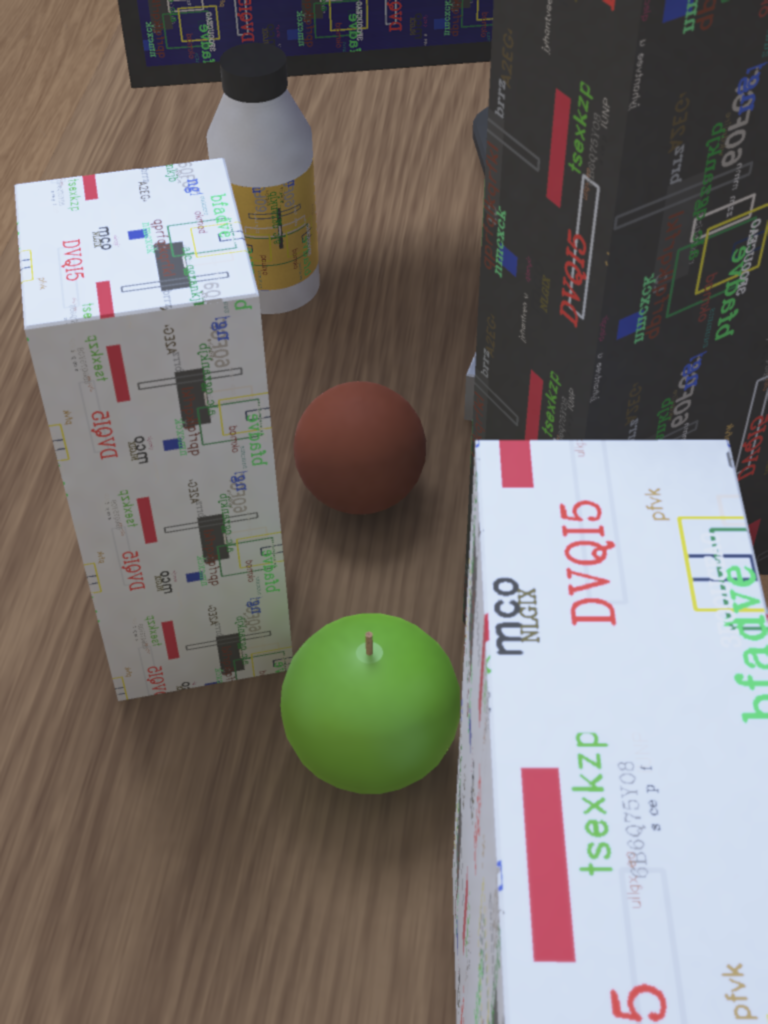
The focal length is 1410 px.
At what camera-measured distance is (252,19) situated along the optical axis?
67.5 centimetres

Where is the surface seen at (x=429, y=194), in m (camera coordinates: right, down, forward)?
(0.025, -0.175, 0.778)

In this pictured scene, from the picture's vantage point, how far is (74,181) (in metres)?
0.46

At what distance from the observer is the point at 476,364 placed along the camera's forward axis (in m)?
0.47

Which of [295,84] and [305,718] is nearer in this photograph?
[305,718]

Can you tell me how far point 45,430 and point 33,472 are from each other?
27mm

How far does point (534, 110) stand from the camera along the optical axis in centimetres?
38.2

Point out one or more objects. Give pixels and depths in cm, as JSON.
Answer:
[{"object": "ball", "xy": [359, 447], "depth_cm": 57.4}]

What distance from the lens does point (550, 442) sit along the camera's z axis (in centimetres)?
34.0

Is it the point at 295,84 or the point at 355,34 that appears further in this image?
the point at 295,84

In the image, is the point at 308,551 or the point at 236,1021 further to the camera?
the point at 308,551

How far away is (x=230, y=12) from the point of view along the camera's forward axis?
2.202 feet

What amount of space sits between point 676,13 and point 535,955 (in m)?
0.22

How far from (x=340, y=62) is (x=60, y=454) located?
332 mm

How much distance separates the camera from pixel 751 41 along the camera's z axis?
1.167 ft

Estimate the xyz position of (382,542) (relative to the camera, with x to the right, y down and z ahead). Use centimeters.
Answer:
(-0.1, 1.3, 60.3)

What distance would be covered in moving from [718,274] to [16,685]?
0.31 metres

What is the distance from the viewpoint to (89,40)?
2.62 meters
